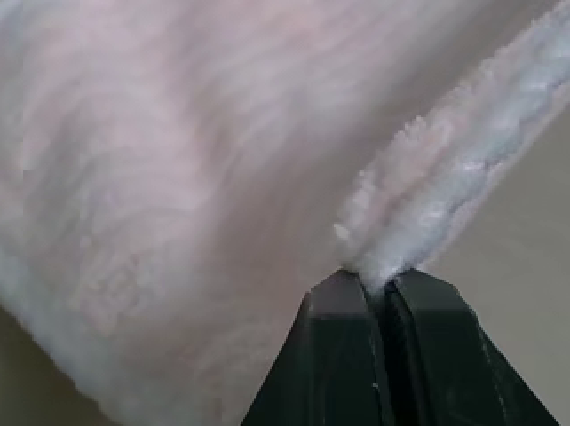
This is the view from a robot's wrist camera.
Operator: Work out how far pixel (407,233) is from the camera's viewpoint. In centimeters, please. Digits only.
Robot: 8.9
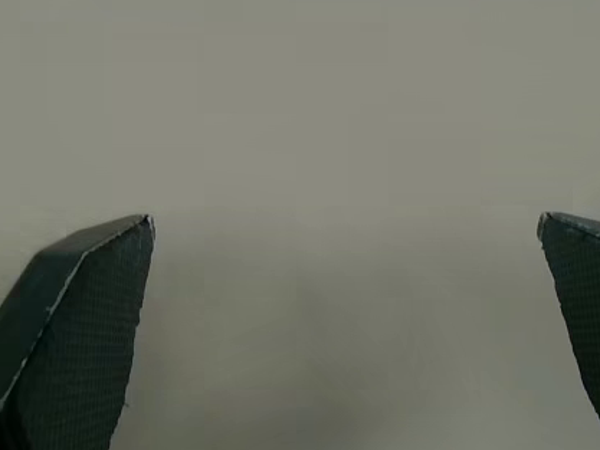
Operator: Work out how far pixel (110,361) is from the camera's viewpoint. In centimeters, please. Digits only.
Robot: 8.2
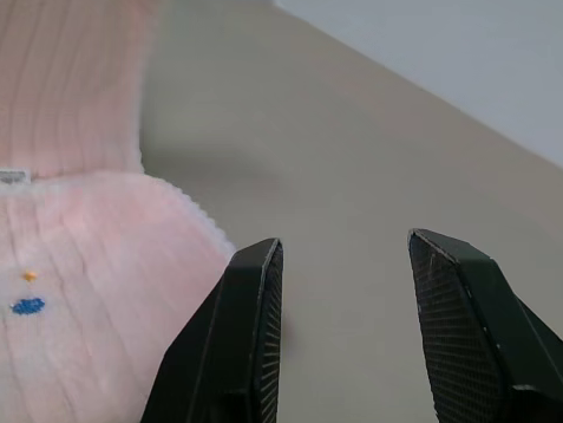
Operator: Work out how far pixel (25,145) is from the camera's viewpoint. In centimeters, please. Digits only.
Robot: 26.0
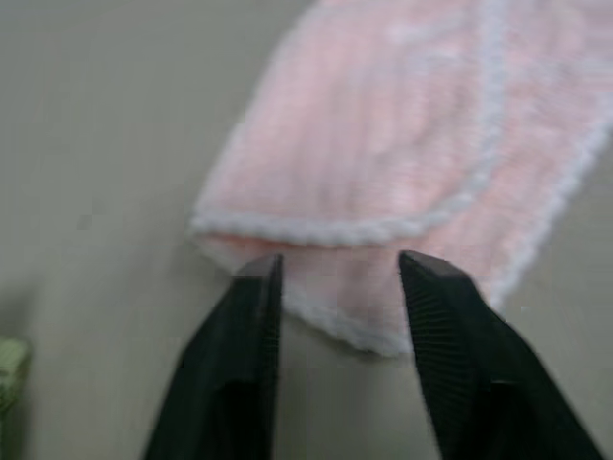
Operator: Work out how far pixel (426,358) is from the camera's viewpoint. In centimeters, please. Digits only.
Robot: 8.3
